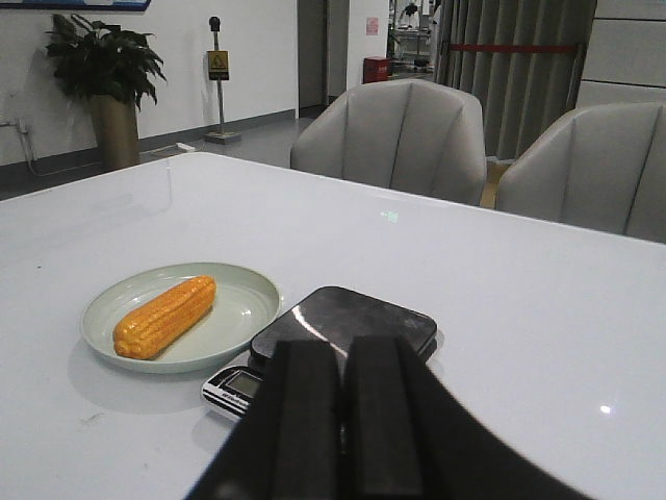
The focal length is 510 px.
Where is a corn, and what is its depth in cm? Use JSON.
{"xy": [156, 323], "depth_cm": 48.0}
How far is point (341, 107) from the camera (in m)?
1.290
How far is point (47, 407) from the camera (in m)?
0.433
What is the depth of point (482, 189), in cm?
108.7
